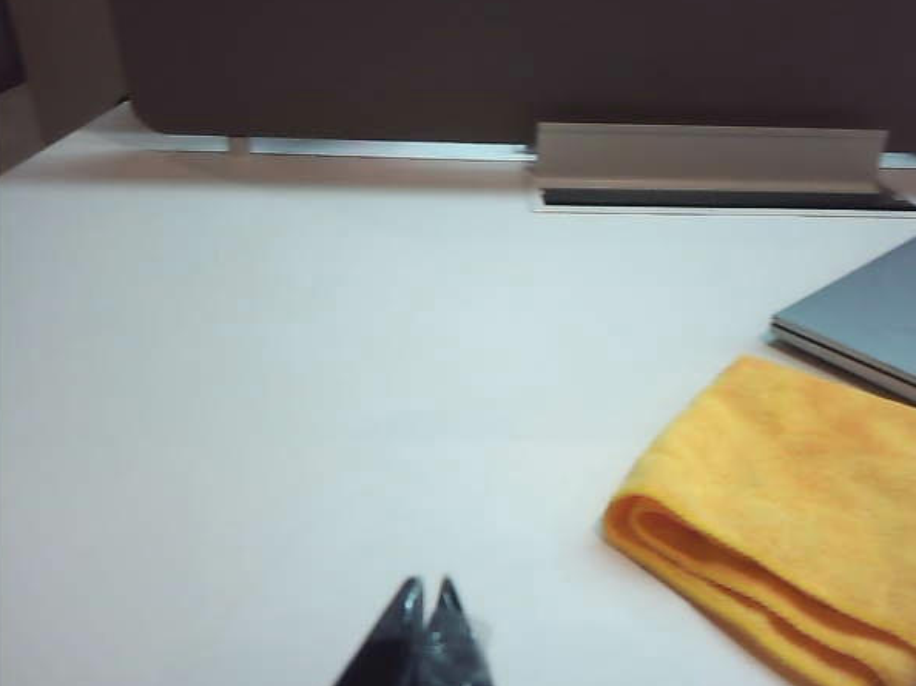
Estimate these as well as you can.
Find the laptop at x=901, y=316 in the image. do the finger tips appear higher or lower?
lower

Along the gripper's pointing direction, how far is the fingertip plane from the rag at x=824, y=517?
16.3 cm

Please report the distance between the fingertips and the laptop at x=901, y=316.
44.7 cm

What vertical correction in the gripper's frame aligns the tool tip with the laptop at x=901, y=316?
down 13.4 cm

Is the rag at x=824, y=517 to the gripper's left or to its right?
right

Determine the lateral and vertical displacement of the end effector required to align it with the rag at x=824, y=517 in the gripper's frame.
right 14.9 cm, down 14.1 cm

